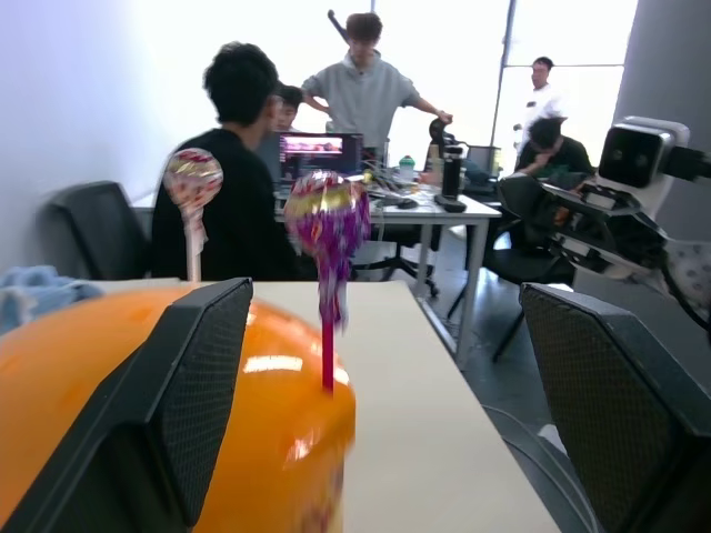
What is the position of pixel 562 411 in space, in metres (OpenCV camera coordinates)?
(0.040, 0.028, 0.084)

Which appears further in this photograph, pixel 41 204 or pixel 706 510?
pixel 41 204

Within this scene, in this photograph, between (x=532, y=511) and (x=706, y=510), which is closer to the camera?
(x=706, y=510)

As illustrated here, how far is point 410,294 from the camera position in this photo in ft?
2.367

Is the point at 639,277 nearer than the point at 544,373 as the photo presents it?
No

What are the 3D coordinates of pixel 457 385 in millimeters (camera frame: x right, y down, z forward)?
(114, 132, 484)

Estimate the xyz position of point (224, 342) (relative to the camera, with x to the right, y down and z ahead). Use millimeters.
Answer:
(-25, 15, 84)

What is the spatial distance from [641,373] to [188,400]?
68 millimetres

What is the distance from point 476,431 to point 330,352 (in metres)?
0.318

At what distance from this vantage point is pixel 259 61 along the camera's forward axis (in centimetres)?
103.2

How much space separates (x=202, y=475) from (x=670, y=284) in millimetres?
354

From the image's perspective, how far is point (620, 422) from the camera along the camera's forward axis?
68 millimetres

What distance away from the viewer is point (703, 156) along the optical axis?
28.7cm

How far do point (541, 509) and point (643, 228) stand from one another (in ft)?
0.749

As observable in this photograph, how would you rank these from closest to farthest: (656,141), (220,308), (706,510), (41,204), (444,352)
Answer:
(706,510) < (220,308) < (656,141) < (444,352) < (41,204)

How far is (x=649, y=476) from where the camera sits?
0.207 ft

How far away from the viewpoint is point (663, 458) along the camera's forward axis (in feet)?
0.199

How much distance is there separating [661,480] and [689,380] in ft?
0.049

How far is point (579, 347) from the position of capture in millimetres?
78

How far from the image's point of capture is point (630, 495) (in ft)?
0.218

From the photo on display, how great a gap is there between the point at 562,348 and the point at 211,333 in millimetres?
66

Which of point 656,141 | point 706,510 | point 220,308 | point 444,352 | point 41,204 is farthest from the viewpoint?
point 41,204

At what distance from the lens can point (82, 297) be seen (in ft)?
1.905
